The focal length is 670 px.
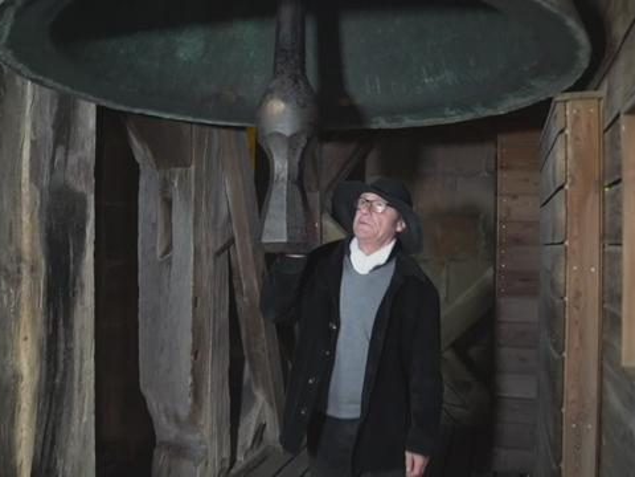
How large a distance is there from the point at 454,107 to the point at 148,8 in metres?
0.69

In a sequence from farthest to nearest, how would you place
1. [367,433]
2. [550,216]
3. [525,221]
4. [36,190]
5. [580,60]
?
[525,221], [550,216], [367,433], [36,190], [580,60]

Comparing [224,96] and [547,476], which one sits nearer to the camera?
[224,96]

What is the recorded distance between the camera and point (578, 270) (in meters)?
2.37

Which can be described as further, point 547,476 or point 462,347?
point 462,347

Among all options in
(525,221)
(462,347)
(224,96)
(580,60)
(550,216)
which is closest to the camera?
(580,60)

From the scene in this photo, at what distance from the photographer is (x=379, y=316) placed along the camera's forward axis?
8.02 ft

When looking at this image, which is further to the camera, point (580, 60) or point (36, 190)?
point (36, 190)

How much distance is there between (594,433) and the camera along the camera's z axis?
7.71 feet

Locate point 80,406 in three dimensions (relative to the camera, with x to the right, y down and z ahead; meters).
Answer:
(-0.74, 0.52, 2.12)

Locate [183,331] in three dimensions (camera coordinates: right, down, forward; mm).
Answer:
(-630, 438, 3178)

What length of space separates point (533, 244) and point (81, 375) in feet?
10.6

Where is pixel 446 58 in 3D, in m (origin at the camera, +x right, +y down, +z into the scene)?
(0.28, -0.40, 1.48)

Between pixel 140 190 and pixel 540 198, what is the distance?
2410mm

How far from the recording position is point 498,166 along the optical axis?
4.55 meters

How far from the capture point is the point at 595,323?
7.64 feet

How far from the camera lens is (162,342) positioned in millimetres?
3199

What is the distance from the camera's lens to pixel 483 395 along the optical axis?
586 centimetres

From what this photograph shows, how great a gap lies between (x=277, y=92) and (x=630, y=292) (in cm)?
127

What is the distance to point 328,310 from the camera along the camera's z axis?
251cm

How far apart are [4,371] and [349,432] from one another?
1.18m

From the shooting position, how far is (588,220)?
2.36m

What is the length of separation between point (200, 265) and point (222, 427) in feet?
2.78
